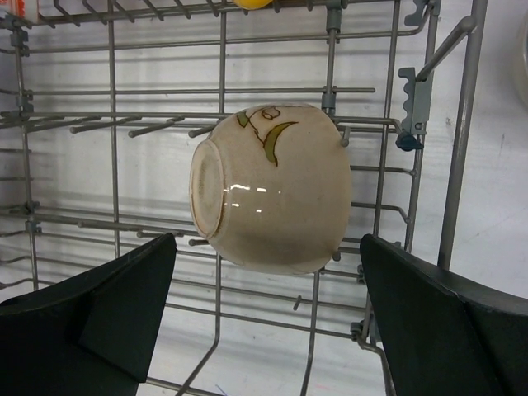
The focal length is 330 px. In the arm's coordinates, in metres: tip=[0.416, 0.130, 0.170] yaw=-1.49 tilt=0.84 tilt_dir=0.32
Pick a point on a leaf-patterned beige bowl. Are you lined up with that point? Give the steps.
Leaf-patterned beige bowl: at (276, 186)
Spot straight below the gripper: (280, 233)
Offset right in the picture: about -0.001 m
Offset up in the picture: about 0.025 m
Picture right, in the arm's axes = (cos(yaw), sin(yaw)) = (cos(-1.49), sin(-1.49)) = (0.081, -0.997)
Picture up, in the arm's axes = (-sin(yaw), cos(yaw)) = (0.997, 0.081)
Move = offset right * picture right + offset up * picture up = -0.001 * (0.081, -0.997) + 0.025 * (0.997, 0.081) = (0.025, 0.003) m
Target = tip + move = (0.416, 0.130) + (0.025, 0.003) = (0.441, 0.133) m
Distance to move = sqrt(0.025^2 + 0.003^2) = 0.025 m
Lined up (within 0.02 m)? 0.025 >= 0.02, so no
